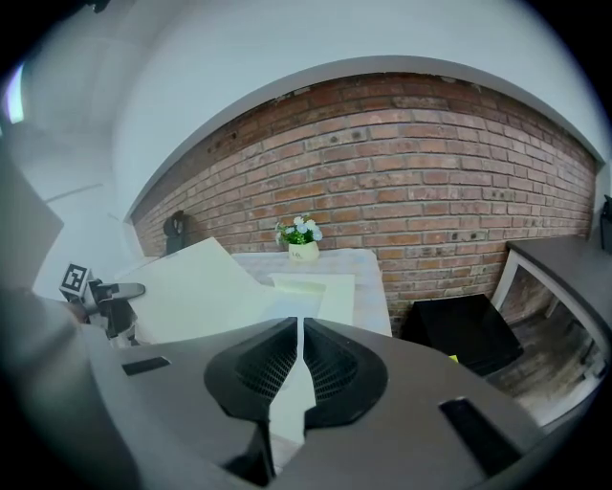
camera-to-pixel x=264, y=171 distance ... 59.0 cm.
pixel x=313, y=174 range from camera ... 53.8 cm.
how much farther pixel x=240, y=199 is than pixel x=409, y=193 ... 22.7 cm.
distant one of pixel x=327, y=166, pixel x=358, y=311 ... Pixel x=327, y=166.
distance from camera to pixel x=410, y=242 ... 51.1 cm.
pixel x=409, y=193 to pixel x=410, y=242 straight line ... 19.4 cm.
